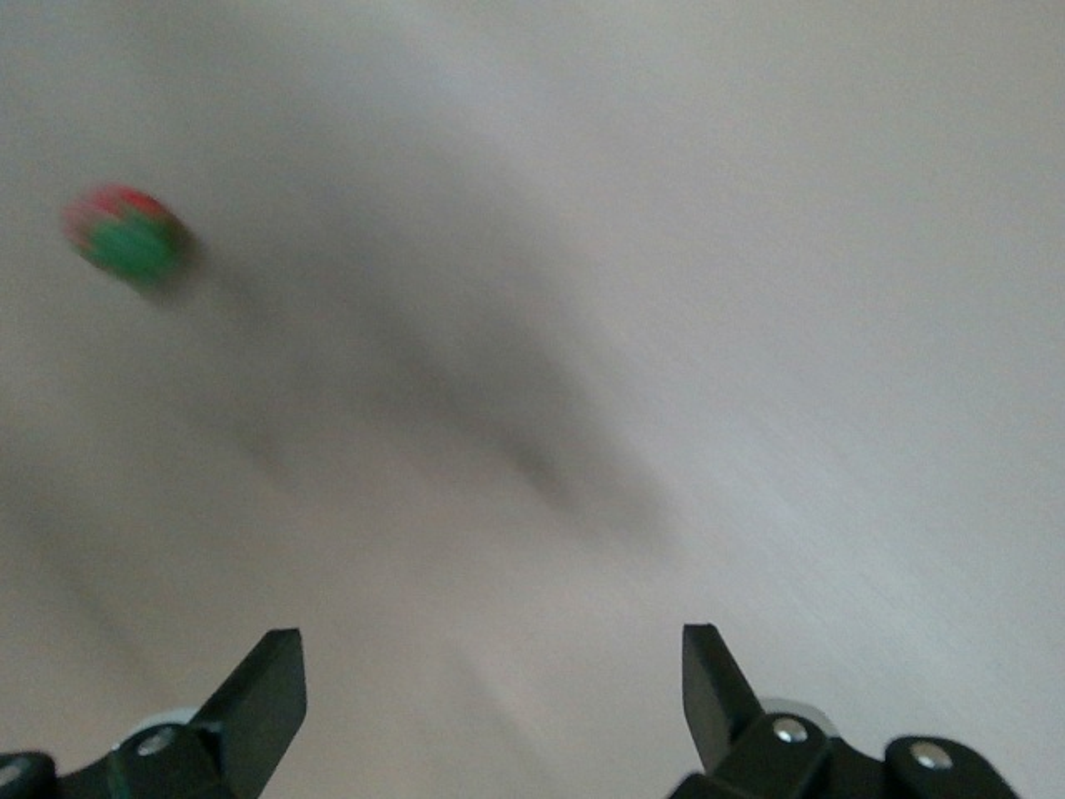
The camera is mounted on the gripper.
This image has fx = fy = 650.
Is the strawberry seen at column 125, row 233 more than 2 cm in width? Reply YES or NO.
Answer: YES
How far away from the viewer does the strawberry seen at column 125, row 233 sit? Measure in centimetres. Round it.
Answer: Roughly 22 cm.
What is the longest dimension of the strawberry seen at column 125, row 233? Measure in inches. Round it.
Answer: Maybe 2 in.
